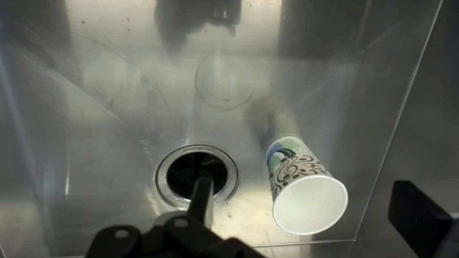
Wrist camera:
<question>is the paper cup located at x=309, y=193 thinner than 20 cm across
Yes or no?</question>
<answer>Yes.</answer>
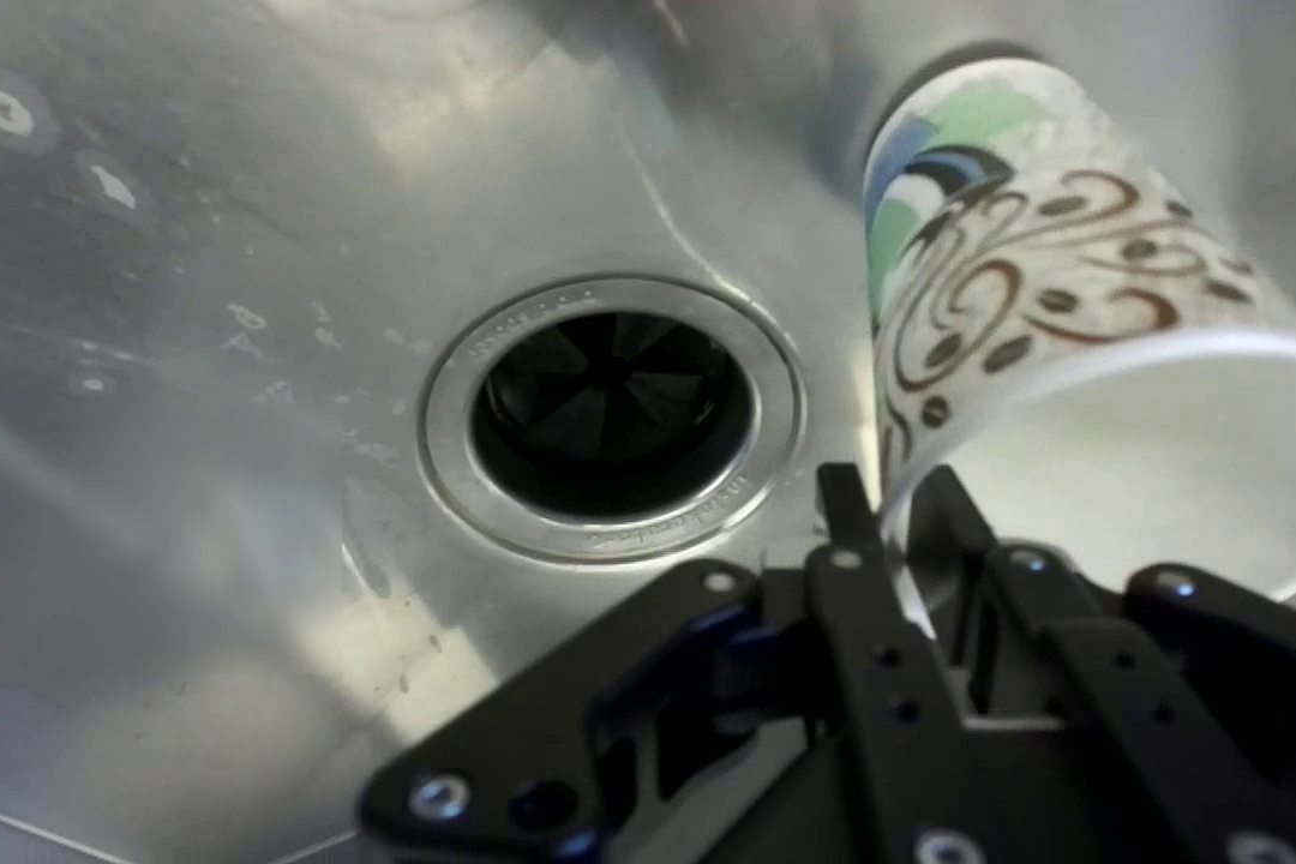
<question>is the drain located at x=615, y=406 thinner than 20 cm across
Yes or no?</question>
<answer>Yes.</answer>
